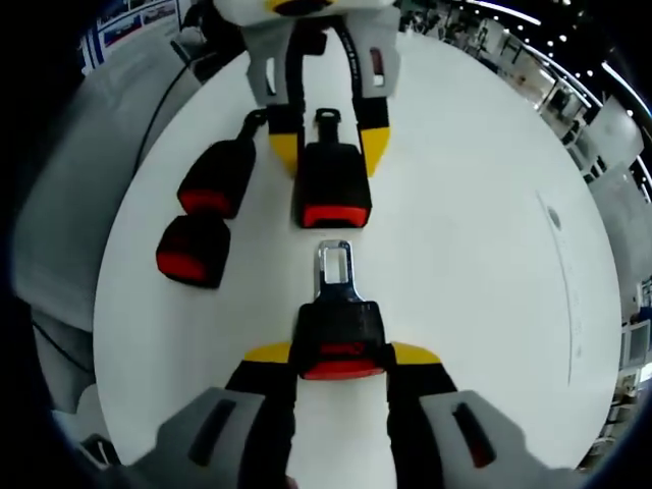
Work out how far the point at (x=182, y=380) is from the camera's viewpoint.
Around 10.9 centimeters
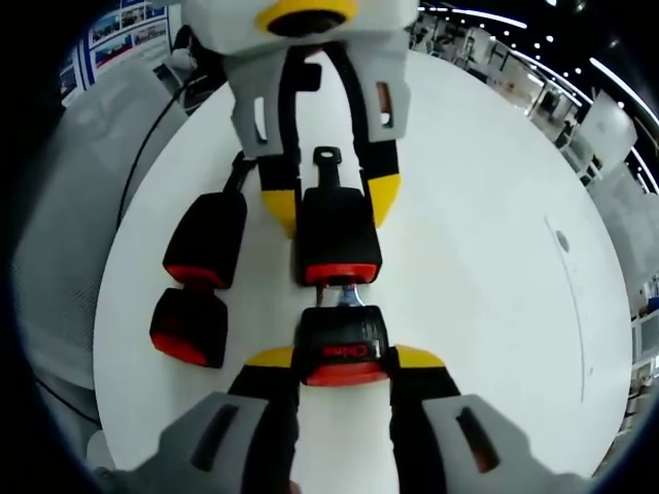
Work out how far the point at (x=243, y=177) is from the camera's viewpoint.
Around 19.0 centimeters
